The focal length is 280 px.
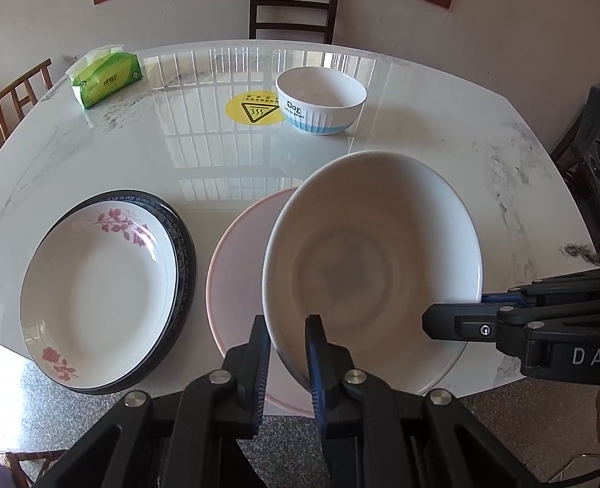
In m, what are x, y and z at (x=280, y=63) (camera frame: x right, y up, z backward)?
(-0.032, 0.341, -0.446)

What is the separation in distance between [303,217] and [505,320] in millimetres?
105

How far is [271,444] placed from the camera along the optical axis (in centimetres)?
68.5

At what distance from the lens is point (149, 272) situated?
0.676 feet

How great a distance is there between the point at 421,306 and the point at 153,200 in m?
0.234

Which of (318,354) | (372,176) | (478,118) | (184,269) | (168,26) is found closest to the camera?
(318,354)

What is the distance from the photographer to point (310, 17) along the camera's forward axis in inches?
33.17

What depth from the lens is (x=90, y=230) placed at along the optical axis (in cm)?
21.0

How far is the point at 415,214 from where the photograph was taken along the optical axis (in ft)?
0.465

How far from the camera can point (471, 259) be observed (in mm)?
127

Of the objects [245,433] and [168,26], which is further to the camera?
[168,26]

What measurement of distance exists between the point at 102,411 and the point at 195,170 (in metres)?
0.920

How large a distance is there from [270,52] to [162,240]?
480 mm

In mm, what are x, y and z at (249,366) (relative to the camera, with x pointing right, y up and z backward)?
(-16, -39, -81)

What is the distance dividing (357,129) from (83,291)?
37.3 centimetres

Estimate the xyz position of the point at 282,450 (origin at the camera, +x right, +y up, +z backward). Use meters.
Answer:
(-0.046, -0.625, -0.678)

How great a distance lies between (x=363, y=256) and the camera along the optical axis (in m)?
0.156

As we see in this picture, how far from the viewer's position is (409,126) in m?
0.377

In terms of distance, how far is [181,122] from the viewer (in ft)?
1.086

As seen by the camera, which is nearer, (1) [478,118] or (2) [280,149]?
(2) [280,149]

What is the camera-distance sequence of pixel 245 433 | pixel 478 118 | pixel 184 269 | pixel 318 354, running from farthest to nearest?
pixel 478 118
pixel 184 269
pixel 318 354
pixel 245 433

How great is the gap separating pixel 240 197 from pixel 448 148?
0.318 metres

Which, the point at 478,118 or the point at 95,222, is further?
the point at 478,118
